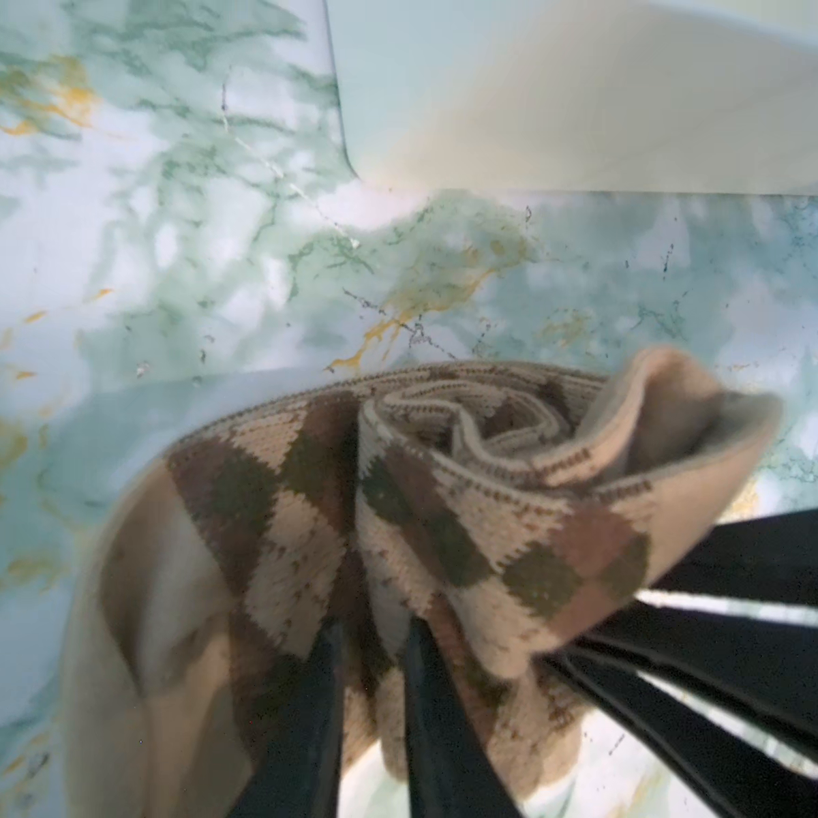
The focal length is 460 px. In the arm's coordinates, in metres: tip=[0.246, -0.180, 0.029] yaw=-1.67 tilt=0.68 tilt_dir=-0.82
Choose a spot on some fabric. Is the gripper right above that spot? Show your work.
Fabric: pixel (482, 498)
Spot straight below the gripper: (366, 643)
Gap right in the picture ≈ 0.004 m
Gap up in the picture ≈ 0.033 m
Picture right, in the arm's axes = (cos(yaw), sin(yaw)) = (cos(-1.67), sin(-1.67)) = (-0.099, -0.995)
Picture up, in the arm's axes = (-sin(yaw), cos(yaw)) = (0.995, -0.099)
Move = gap right · picture right + gap up · picture up = 0.004 · (-0.099, -0.995) + 0.033 · (0.995, -0.099) = (0.032, -0.007) m
Goal = tip + move = (0.246, -0.180) + (0.032, -0.007) = (0.278, -0.187) m
Distance to move = √(0.032² + (-0.007)²) = 0.033 m
Lined up (within 0.02 m)? 0.033 ≥ 0.02, so no
